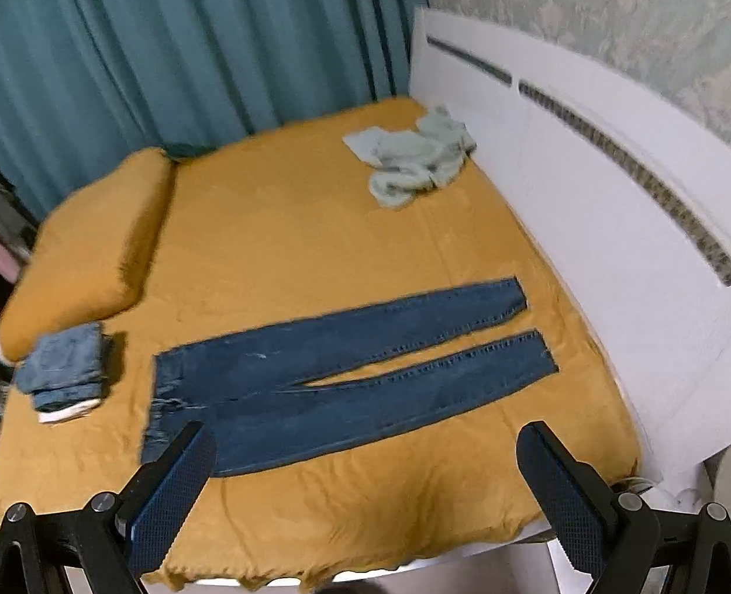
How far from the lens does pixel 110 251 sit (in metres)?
0.995

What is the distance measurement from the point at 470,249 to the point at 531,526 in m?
0.689

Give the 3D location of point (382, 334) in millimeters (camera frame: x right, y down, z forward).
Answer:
(37, 83, 803)

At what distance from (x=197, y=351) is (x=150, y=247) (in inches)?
23.69

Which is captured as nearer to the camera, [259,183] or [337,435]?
[337,435]

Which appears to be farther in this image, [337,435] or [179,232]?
[179,232]

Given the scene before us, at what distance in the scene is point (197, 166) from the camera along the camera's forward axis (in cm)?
152.3

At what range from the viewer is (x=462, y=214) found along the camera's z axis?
101.3 cm

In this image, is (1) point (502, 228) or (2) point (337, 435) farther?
(1) point (502, 228)

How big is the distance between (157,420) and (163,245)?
68.9 centimetres

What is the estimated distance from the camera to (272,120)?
1683mm

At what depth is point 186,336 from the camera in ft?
2.850

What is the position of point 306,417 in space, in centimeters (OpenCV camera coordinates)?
(-12.2, 24.8, 70.6)

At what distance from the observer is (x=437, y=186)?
1.111 m

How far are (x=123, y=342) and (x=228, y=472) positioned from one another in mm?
562

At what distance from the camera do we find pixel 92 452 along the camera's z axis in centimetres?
68.5

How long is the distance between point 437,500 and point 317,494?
9.03 inches

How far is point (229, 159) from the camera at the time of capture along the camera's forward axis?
147.7 centimetres

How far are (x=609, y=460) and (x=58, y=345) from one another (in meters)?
1.473

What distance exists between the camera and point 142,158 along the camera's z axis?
134.8 centimetres

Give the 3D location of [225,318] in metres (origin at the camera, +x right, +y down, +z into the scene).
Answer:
(-0.363, 0.054, 0.883)
